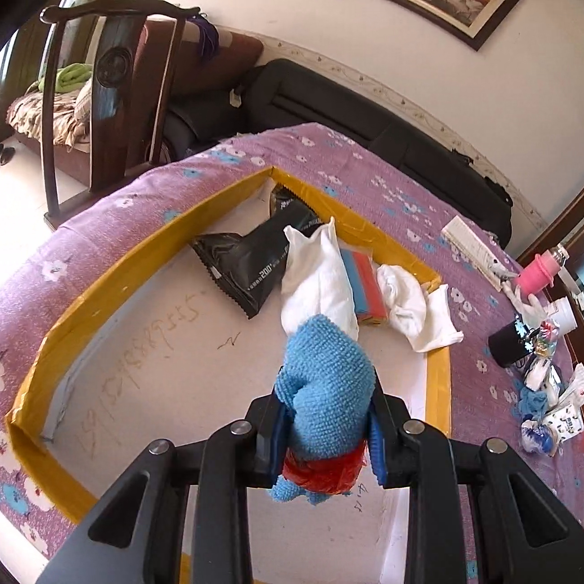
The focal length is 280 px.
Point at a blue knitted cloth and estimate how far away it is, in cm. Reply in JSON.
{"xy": [326, 378], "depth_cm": 8.5}
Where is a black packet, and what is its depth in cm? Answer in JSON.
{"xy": [246, 266], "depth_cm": 18.7}
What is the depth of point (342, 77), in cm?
127.8
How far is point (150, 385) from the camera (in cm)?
12.8
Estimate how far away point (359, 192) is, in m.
0.45
